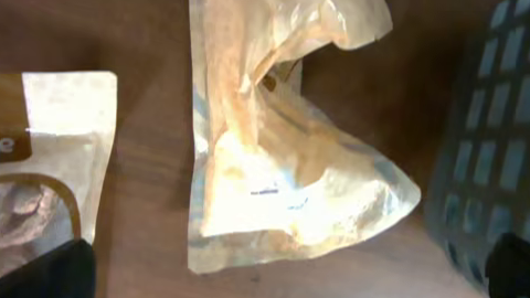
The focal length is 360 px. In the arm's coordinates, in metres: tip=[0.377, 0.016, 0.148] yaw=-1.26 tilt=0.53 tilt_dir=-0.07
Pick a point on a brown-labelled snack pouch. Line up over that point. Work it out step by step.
Brown-labelled snack pouch: pixel (17, 187)
Going straight down, the gripper lands at: (259, 195)
Gap right in the picture ≈ -0.128 m
Gap up in the picture ≈ 0.007 m
Picture right, in the arm's axes = (cos(yaw), sin(yaw)) = (cos(-1.26), sin(-1.26)) = (0.306, -0.952)
Picture up, in the arm's axes = (-sin(yaw), cos(yaw)) = (0.952, 0.306)
Move = gap right * picture right + gap up * picture up = -0.128 * (0.306, -0.952) + 0.007 * (0.952, 0.306) = (-0.033, 0.124) m
Goal = tip + move = (0.377, 0.016) + (-0.033, 0.124) = (0.344, 0.140) m
Length of the move = sqrt((-0.033)^2 + 0.124^2) = 0.128 m
Lined up to begin with (within 0.02 m)? 0.128 >= 0.02, so no
